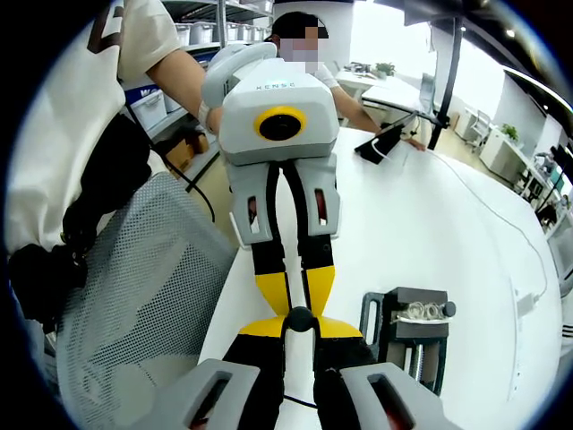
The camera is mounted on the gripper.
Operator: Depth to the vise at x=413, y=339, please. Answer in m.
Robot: 0.151
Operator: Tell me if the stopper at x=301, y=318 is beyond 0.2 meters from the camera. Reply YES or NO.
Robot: NO
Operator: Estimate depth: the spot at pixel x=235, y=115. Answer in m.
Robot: 0.081
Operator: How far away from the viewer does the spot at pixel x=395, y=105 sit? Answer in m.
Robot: 0.479
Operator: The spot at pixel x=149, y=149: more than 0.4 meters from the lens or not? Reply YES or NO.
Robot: NO
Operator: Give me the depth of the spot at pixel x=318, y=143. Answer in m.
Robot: 0.113
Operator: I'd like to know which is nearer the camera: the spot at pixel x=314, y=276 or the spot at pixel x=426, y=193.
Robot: spot at pixel x=314, y=276
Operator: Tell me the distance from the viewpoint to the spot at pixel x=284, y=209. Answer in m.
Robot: 0.319
